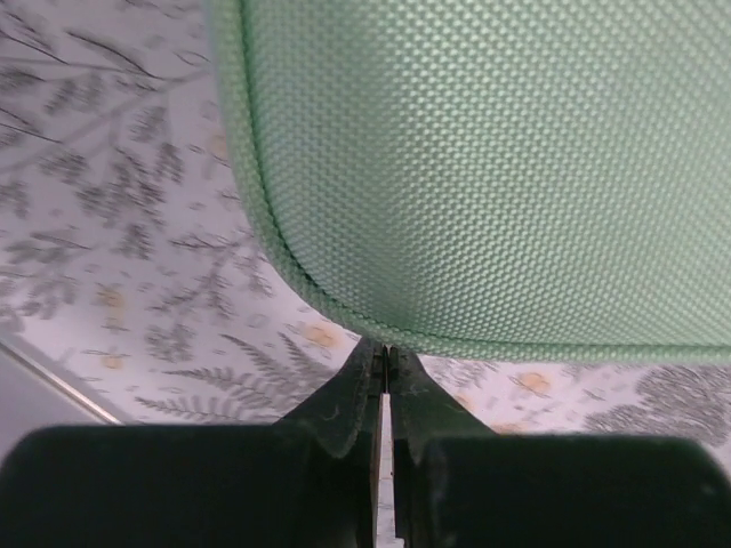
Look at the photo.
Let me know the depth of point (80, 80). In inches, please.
Around 6.9 inches.
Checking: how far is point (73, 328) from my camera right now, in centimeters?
It's about 24.1 centimeters away.
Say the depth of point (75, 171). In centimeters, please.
The depth is 19.4 centimeters.
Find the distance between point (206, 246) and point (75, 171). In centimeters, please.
I'd say 5.5 centimeters.
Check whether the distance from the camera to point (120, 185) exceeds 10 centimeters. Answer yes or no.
Yes
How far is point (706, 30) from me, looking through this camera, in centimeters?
Close to 7.1 centimeters.
